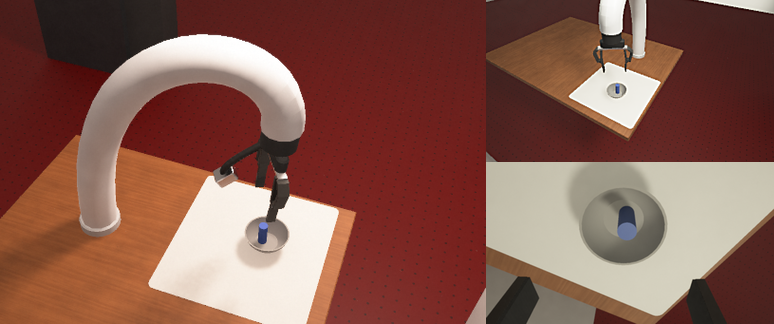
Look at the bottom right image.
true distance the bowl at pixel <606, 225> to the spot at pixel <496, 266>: 0.180 m
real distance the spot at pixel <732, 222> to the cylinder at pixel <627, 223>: 0.153 m
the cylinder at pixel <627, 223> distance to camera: 0.171 m
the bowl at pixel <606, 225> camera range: 0.227 m
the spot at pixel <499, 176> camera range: 0.199 m
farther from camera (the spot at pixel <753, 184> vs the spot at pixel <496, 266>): the spot at pixel <496, 266>
